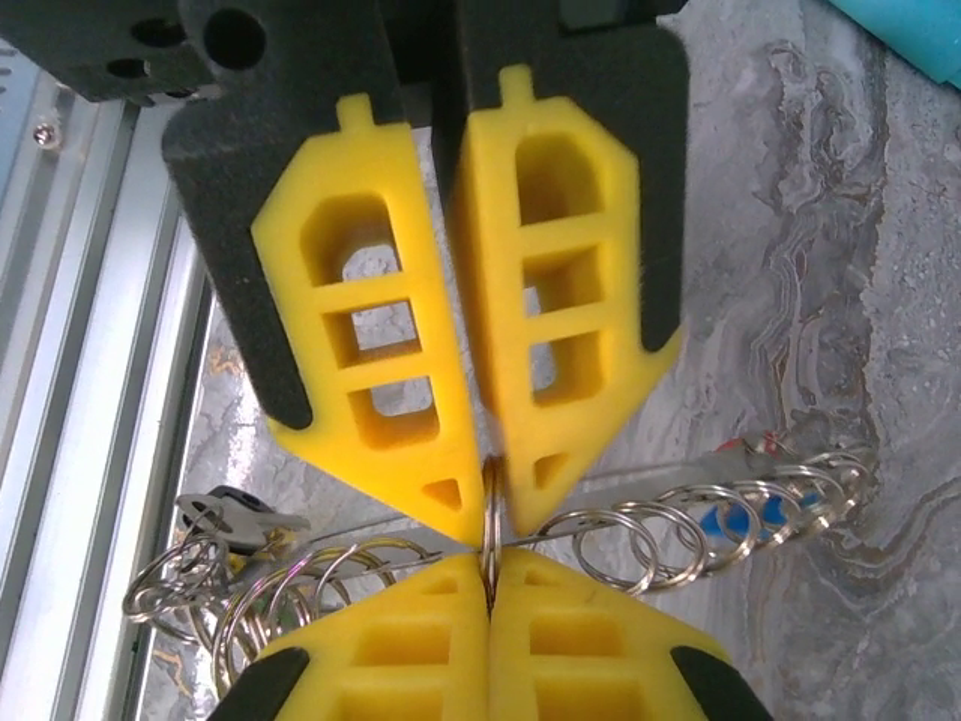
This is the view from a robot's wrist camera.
Trimming one side off the image so that the teal tube stays in, which side goes, the left or right?
left
If the frame were rotated by one half-turn, where would the metal strip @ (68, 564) sit relative to the teal tube, left or right?
right
Suppose the image were accidentally flipped left-to-right. On which side of centre would the metal strip then be, right or left?
right
